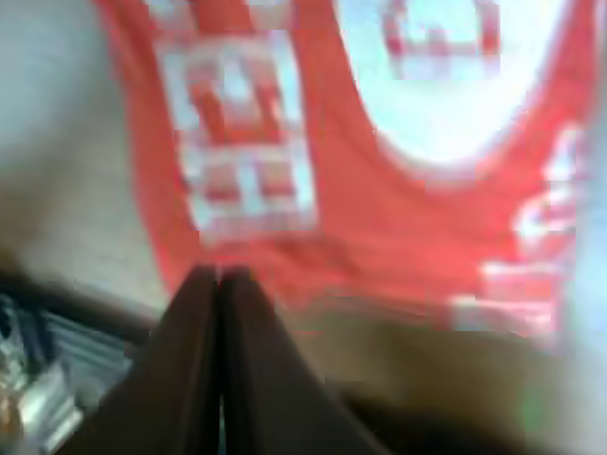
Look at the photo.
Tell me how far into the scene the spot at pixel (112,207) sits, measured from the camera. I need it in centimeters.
Close to 27.6 cm.
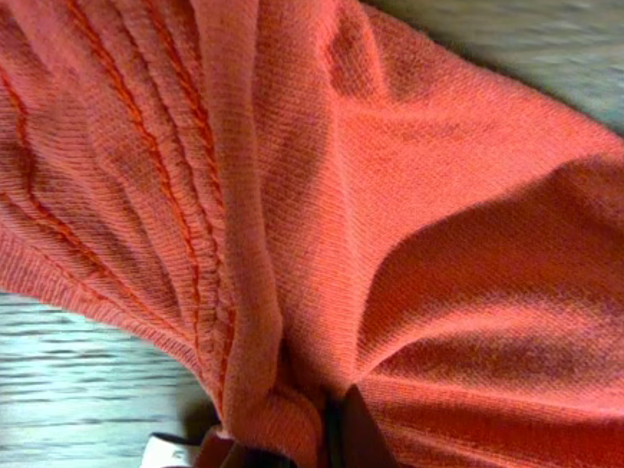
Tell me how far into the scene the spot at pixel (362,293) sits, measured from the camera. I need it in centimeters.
Close to 8.5 cm.
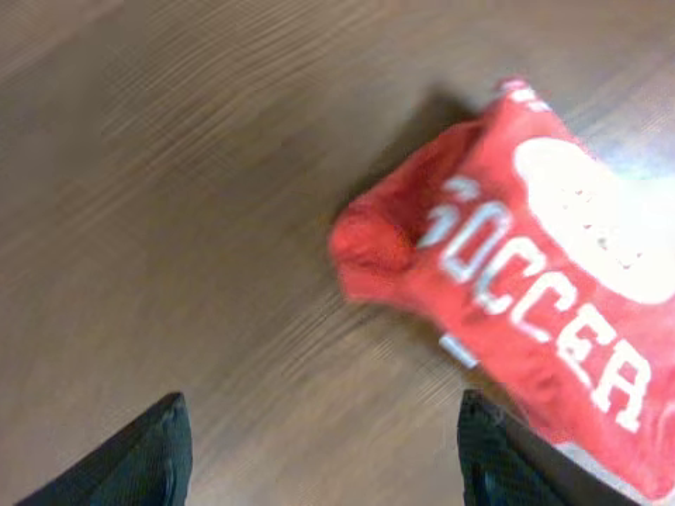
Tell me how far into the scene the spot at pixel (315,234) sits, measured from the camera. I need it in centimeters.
Close to 31.2 cm.
